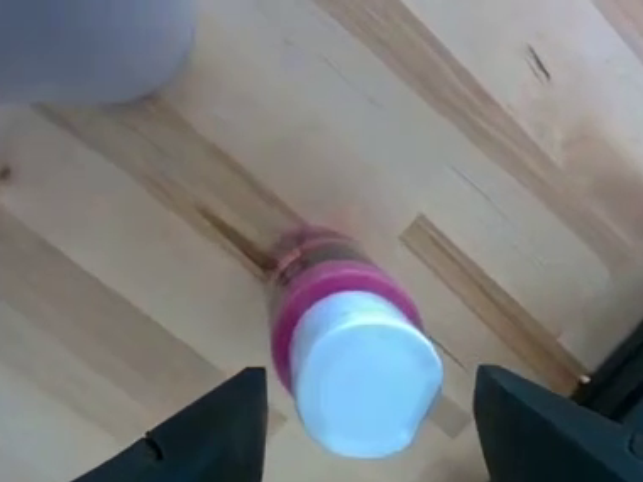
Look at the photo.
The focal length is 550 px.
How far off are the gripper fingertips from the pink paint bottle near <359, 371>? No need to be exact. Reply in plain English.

The separation between the fingertips and the pink paint bottle near <359, 371> measures 0.02 metres.

